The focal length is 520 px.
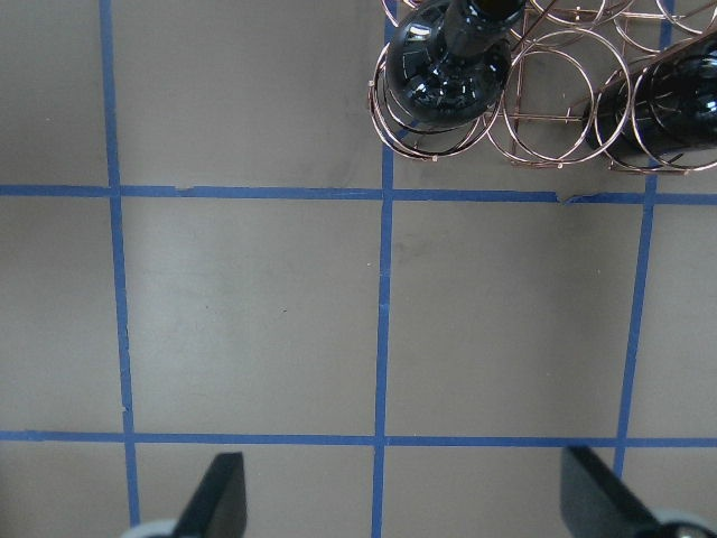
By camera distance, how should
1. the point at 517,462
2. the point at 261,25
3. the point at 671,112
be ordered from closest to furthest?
the point at 671,112 → the point at 261,25 → the point at 517,462

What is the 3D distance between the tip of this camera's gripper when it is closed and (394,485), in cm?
39.0

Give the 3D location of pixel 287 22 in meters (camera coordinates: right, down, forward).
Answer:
(-0.066, -0.206, 0.438)

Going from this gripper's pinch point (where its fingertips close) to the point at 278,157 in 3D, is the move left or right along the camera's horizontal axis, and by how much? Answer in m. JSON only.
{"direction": "left", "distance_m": 0.088}

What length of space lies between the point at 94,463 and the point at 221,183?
30.7cm

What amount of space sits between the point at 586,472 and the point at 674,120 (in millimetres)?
277

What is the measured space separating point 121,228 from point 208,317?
11.3 centimetres

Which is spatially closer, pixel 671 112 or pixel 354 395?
pixel 671 112

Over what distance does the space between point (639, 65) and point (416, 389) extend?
350mm

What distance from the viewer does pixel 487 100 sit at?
0.291 metres

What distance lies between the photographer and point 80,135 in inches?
17.89

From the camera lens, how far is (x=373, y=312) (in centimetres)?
48.4

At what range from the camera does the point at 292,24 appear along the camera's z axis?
0.439 meters

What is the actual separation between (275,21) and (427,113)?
0.701ft

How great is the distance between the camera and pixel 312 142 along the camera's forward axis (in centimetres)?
45.6

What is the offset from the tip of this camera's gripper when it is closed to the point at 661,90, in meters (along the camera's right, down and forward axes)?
(0.177, -0.171, 0.167)

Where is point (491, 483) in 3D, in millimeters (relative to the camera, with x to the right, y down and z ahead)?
(125, 217, 515)

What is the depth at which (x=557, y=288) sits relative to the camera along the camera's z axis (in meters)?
0.480

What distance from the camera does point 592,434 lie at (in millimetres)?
506

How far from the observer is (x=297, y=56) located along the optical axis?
17.45 inches

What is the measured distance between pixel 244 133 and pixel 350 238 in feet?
0.427

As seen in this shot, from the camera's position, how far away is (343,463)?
51.1cm

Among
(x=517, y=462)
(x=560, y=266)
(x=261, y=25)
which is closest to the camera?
(x=261, y=25)

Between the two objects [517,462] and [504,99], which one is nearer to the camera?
[504,99]

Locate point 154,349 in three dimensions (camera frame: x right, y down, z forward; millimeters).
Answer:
(-200, 79, 490)

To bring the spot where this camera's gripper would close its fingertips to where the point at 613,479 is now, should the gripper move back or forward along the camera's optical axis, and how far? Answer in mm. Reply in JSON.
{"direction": "back", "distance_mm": 35}

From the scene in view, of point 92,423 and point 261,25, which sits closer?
point 261,25
